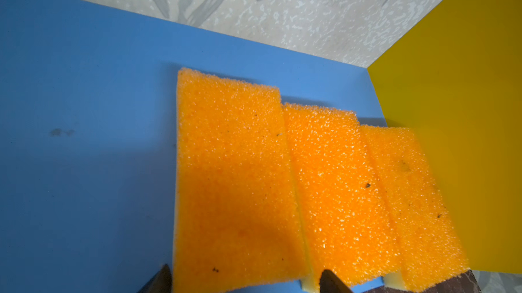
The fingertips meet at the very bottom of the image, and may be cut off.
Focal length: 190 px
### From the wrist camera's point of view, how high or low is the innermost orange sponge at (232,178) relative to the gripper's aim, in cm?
up by 3.5

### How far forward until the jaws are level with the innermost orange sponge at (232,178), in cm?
3.5

